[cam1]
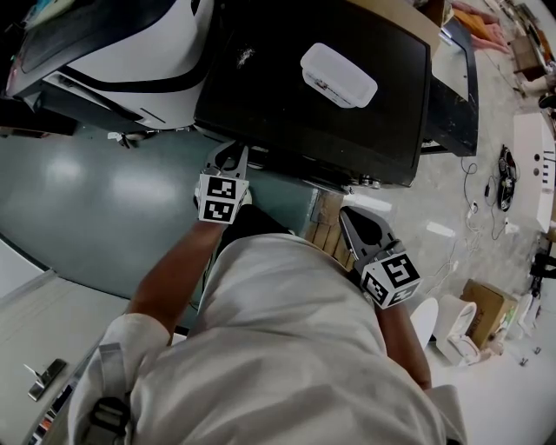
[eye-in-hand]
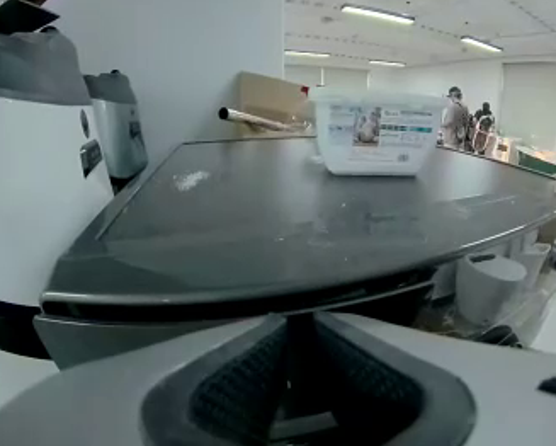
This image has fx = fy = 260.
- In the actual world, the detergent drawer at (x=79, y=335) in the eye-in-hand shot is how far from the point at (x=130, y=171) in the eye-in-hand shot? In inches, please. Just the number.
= 38.2
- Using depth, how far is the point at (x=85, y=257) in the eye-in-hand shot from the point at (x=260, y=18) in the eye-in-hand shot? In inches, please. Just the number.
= 62.3
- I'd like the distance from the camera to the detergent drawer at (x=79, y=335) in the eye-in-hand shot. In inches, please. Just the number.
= 5.0
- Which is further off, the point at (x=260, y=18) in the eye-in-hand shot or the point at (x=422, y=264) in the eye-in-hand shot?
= point at (x=260, y=18) in the eye-in-hand shot
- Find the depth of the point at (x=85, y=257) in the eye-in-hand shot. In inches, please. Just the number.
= 5.4
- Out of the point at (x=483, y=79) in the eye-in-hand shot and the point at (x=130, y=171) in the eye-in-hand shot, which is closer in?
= point at (x=130, y=171) in the eye-in-hand shot
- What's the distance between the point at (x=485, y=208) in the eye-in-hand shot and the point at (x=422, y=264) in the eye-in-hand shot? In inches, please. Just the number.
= 4.8
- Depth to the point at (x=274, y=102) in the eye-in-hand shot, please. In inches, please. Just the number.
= 51.7
